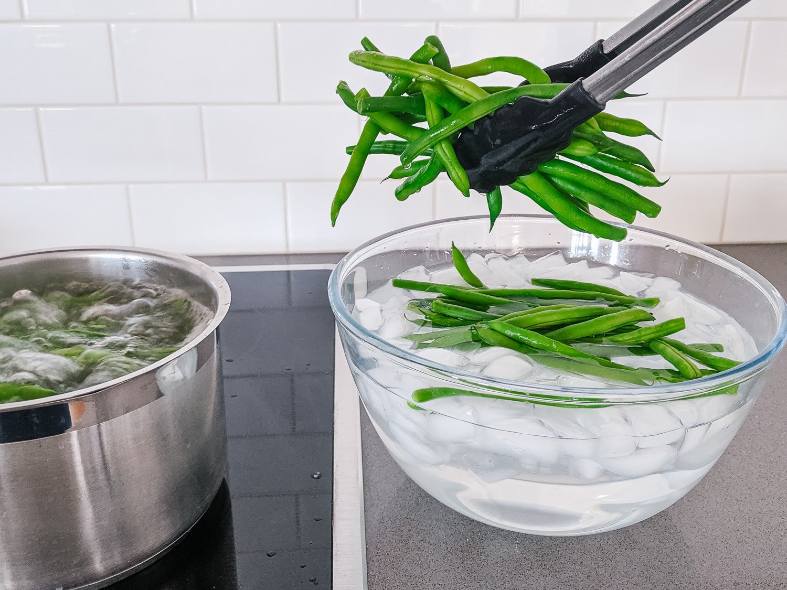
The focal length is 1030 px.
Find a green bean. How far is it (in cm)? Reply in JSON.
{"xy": [568, 295], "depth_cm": 64.4}
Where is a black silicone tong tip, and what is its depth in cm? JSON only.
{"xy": [522, 137], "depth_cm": 52.6}
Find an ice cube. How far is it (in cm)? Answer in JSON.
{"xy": [639, 462], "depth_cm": 52.4}
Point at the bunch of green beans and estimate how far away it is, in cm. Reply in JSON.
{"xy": [558, 325], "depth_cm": 60.1}
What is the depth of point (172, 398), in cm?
55.2
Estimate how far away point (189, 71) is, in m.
0.94
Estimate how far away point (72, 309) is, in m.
0.67
